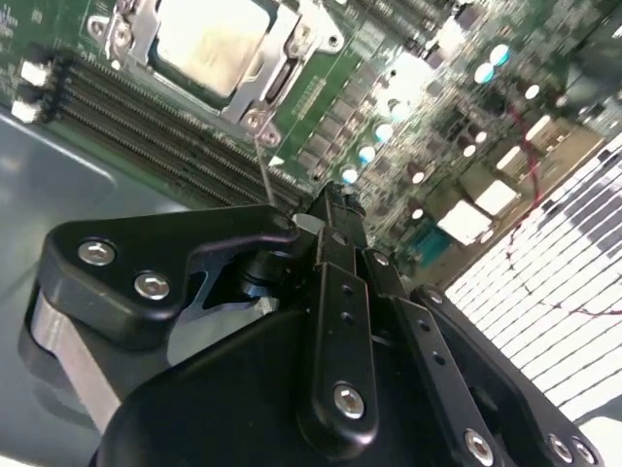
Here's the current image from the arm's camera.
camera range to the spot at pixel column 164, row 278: 72 mm.
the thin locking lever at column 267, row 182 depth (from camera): 214 mm.
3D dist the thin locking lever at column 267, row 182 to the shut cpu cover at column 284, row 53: 67 mm.
